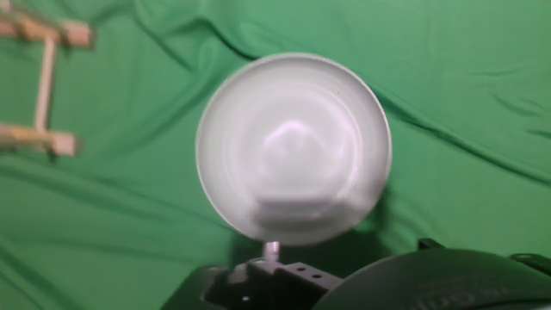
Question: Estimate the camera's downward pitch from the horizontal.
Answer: 86°

